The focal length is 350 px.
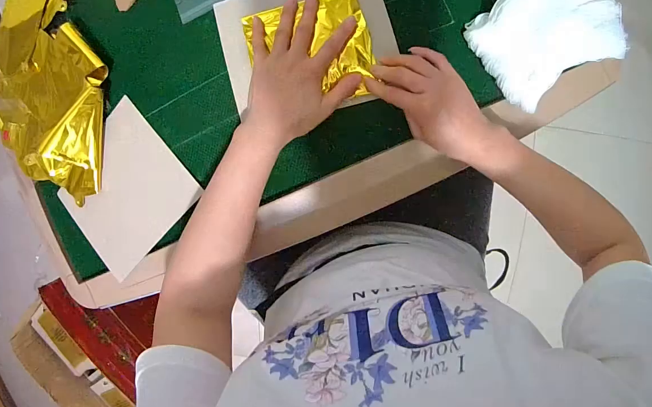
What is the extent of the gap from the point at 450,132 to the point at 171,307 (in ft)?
1.040

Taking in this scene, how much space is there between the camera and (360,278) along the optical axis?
0.348 meters

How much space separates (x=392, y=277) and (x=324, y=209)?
0.106 meters

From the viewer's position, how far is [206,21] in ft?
1.154

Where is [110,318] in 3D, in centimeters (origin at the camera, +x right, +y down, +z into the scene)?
(-41.4, 23.2, 55.5)

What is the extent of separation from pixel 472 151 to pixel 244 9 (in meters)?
0.297

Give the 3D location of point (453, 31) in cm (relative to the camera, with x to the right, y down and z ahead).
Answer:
(15.1, -20.1, 35.4)

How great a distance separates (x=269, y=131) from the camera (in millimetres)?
328

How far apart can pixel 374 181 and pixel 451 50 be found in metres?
0.181

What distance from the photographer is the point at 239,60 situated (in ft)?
1.180

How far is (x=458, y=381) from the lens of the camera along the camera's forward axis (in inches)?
7.82

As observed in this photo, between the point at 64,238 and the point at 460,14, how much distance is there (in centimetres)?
62.5

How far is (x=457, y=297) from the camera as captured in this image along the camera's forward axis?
0.865 ft

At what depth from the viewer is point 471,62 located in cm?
35.9

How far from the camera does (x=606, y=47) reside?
1.083 feet

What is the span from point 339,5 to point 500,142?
0.230m

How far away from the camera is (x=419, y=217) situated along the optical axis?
49.3 centimetres

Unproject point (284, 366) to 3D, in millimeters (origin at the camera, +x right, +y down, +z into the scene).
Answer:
(-32, 127, 249)
